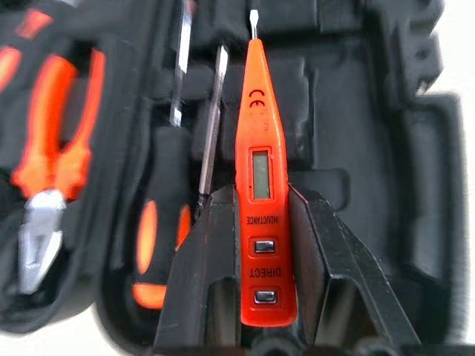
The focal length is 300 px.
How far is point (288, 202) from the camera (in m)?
0.089
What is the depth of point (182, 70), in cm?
15.0
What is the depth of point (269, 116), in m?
0.095
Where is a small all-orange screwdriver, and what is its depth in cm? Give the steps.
Location: (261, 185)
Edges: (236, 169), (286, 167)
Apparent size = √((286 - 236)² + (169 - 167)²) = 50 px
Real size ≈ 1.6 cm
Distance from the camera = focal length · real size / apparent size = 300 · 1.6 / 50 = 9.6 cm
